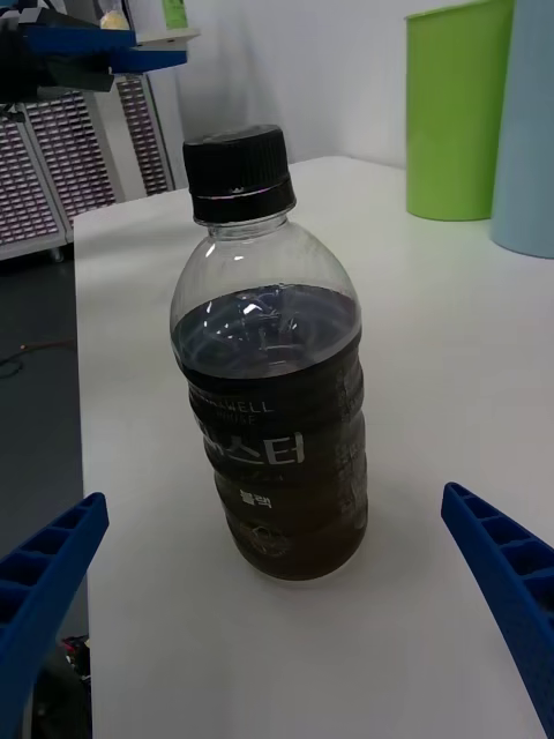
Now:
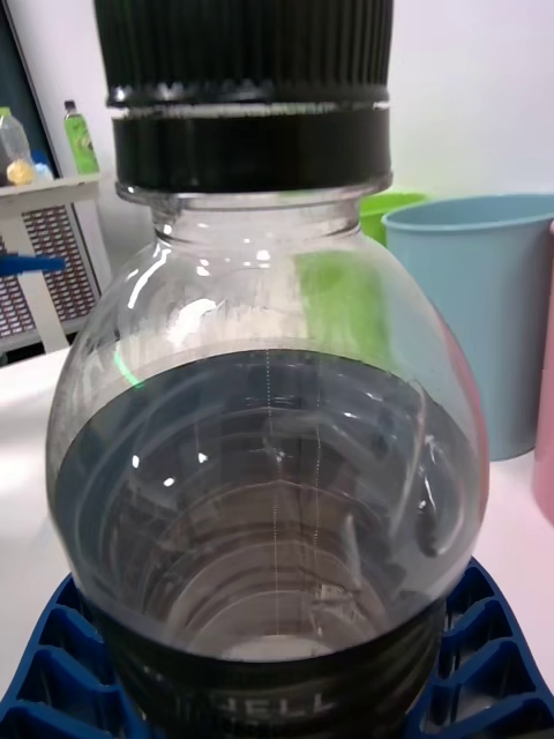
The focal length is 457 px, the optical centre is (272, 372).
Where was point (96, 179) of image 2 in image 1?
[186, 35]
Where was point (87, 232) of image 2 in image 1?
[164, 117]
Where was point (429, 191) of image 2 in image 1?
out of view
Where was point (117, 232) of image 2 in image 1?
[197, 110]
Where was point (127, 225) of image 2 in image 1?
[209, 100]
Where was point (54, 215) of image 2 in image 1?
[133, 96]
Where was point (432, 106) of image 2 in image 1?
out of view
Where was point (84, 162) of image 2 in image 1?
[174, 18]
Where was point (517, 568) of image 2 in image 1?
out of view
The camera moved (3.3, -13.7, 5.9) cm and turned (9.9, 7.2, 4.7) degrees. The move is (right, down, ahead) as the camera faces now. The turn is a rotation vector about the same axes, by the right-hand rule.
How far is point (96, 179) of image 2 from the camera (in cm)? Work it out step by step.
In image 1: (186, 35)
Lens distortion: too large to triangulate
Estimated depth ≈ 137.2 cm
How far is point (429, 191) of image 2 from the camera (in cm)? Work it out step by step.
In image 1: out of view, so can't triangulate
Estimated depth ≈ 53.3 cm
